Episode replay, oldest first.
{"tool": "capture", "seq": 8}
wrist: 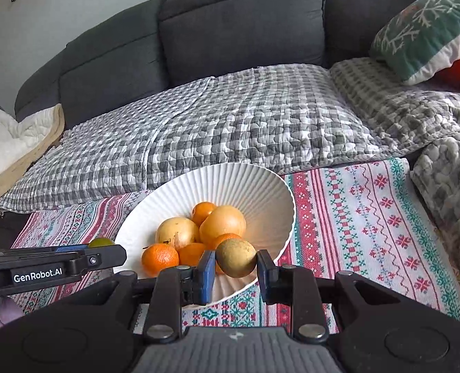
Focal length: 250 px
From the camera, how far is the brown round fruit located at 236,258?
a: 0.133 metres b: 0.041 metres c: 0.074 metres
a
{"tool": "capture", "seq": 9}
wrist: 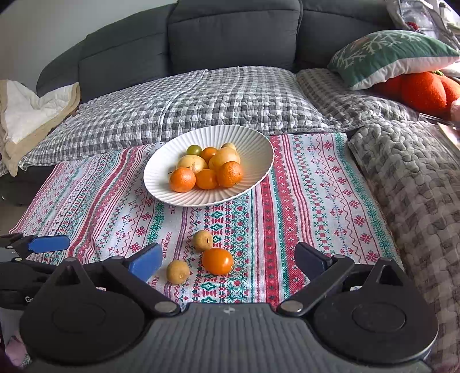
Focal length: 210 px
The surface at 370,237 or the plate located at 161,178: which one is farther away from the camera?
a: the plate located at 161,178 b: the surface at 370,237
a
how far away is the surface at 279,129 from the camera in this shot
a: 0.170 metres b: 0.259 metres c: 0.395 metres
c
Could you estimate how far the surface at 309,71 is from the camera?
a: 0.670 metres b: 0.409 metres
a
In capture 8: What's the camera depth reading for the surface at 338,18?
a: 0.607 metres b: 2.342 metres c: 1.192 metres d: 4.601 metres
a
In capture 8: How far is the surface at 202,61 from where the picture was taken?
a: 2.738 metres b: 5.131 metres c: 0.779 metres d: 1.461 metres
c
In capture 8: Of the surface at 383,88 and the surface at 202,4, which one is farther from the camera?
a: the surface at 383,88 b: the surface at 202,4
b
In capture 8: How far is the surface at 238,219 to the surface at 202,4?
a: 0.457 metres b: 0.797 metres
b
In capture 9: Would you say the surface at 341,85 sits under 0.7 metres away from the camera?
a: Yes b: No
a
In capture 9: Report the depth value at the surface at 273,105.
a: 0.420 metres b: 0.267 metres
a
